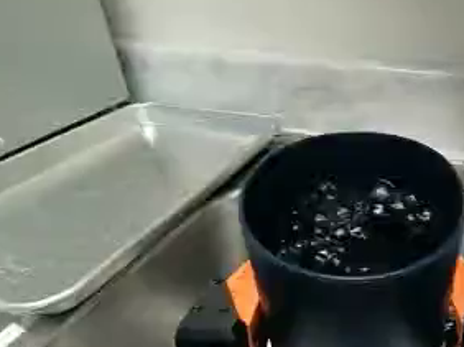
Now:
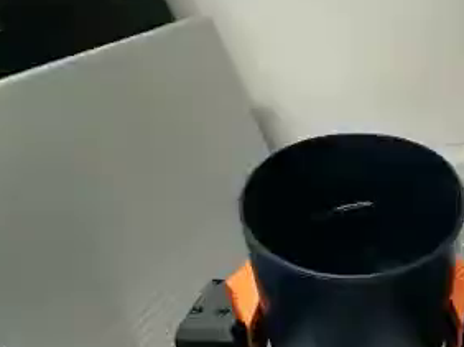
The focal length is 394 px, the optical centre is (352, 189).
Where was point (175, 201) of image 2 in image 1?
out of view
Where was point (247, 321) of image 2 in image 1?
on the gripper
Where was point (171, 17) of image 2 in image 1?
out of view
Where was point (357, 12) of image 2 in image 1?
out of view
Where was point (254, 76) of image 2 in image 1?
out of view
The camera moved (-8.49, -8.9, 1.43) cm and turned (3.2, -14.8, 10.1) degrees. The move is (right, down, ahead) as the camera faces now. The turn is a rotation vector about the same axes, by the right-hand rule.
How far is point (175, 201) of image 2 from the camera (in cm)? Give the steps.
In image 1: out of view, so can't triangulate
Depth ≈ 41.9 cm
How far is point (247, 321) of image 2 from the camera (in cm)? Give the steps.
In image 1: it moves with the camera, so can't triangulate
Depth ≈ 14.1 cm
